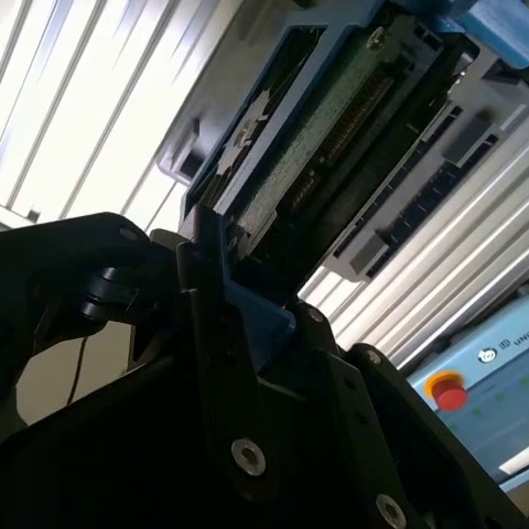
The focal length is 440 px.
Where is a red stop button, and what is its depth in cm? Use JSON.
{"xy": [449, 391], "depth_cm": 39.8}
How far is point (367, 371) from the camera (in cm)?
10.9
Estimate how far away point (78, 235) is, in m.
0.100
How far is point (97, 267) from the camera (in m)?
0.099
